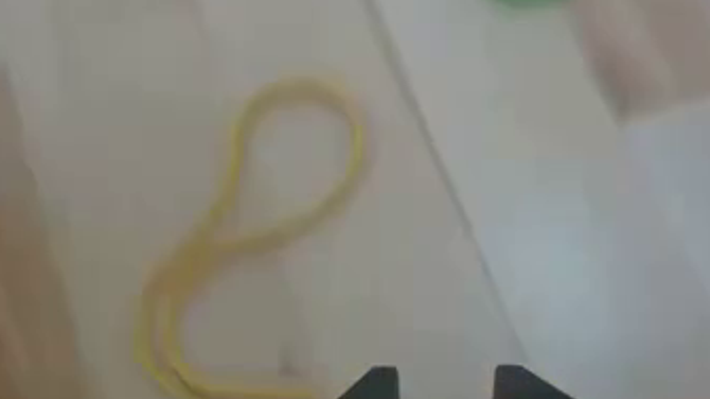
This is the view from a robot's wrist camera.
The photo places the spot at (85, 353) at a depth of 15.5 cm.
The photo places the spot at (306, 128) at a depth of 17.2 cm.
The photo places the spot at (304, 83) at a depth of 17.7 cm.
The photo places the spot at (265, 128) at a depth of 17.3 cm.
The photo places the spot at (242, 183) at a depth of 16.8 cm.
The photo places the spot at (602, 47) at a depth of 17.5 cm.
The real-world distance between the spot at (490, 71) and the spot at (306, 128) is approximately 4.8 cm.
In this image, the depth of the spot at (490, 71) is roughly 17.4 cm.
